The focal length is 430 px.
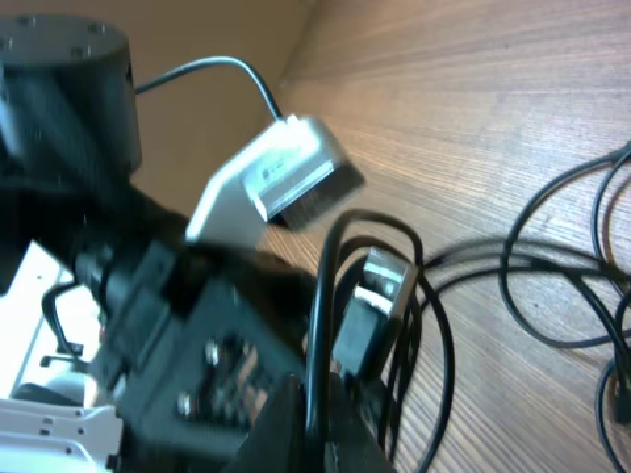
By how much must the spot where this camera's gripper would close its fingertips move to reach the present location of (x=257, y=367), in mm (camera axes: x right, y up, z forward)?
(-19, -9, 48)

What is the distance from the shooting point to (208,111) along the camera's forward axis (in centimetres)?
88.1

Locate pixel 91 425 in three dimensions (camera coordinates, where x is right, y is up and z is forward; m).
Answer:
(-0.214, -0.181, 0.404)

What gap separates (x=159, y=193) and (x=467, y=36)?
2.203 feet

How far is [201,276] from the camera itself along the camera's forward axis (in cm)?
15.8

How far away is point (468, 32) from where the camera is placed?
43.9 centimetres

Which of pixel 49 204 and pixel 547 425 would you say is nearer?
pixel 49 204

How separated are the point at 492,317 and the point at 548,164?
0.119 metres

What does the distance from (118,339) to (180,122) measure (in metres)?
0.789

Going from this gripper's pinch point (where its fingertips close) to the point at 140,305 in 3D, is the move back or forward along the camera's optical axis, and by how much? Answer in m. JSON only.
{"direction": "forward", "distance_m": 0.057}

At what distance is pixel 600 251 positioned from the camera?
26.1 centimetres

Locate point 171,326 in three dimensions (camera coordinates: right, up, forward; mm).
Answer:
(-50, -31, 148)

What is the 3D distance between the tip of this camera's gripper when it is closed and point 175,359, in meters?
0.071

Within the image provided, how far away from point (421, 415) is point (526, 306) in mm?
119

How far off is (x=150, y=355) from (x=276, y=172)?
0.082 metres

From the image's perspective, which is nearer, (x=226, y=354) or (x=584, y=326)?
(x=226, y=354)

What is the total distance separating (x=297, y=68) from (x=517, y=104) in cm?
57.8

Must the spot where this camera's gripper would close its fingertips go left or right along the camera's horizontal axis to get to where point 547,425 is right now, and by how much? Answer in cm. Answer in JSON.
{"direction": "right", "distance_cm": 14.0}

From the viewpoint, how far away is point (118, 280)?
180 mm

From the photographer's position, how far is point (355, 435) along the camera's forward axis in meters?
0.065

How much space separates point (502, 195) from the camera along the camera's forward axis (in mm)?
336

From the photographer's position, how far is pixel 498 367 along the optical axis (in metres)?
0.292

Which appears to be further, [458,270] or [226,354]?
[458,270]

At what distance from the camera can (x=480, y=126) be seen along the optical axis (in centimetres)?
38.1

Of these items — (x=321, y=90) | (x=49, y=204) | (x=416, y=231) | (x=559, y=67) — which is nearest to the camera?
(x=49, y=204)

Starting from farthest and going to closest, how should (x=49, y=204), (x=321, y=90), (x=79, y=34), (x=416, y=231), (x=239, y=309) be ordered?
1. (x=321, y=90)
2. (x=416, y=231)
3. (x=49, y=204)
4. (x=79, y=34)
5. (x=239, y=309)

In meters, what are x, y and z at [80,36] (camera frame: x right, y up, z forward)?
(-0.094, 0.081, 0.169)
